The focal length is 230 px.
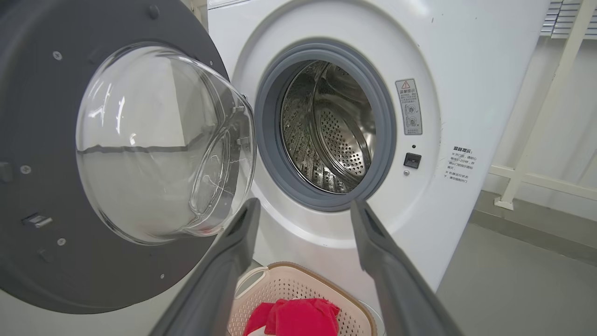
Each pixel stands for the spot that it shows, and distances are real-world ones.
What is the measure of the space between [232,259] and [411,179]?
0.38m

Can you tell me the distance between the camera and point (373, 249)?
7.9cm

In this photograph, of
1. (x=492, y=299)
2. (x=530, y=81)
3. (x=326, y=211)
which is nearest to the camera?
(x=326, y=211)

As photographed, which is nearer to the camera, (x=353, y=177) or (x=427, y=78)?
(x=427, y=78)

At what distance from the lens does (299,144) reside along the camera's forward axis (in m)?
0.85

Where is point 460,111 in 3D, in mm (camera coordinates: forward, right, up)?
(299, 219, 101)

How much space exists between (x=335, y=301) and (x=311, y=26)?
1.939ft

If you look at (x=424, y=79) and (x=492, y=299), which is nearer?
(x=424, y=79)

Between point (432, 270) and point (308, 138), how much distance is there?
24.64 inches

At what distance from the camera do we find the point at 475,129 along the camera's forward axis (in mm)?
295

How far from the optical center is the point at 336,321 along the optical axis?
1.727 feet

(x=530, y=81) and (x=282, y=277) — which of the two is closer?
(x=282, y=277)

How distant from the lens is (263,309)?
1.901ft

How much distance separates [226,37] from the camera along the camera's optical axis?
0.53m

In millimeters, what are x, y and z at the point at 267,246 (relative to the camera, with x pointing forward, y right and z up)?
(707, -90, -184)

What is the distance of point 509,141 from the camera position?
42.30 inches

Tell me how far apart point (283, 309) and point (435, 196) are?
401mm

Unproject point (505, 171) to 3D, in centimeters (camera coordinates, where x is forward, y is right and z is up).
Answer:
(105.1, 99.2, 7.5)

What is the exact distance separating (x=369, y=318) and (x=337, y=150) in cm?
59.2

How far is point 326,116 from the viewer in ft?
2.90

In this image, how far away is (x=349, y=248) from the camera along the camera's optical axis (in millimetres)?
496

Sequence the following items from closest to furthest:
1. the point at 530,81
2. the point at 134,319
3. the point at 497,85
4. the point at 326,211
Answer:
the point at 497,85, the point at 326,211, the point at 134,319, the point at 530,81

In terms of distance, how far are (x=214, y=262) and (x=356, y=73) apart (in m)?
0.39
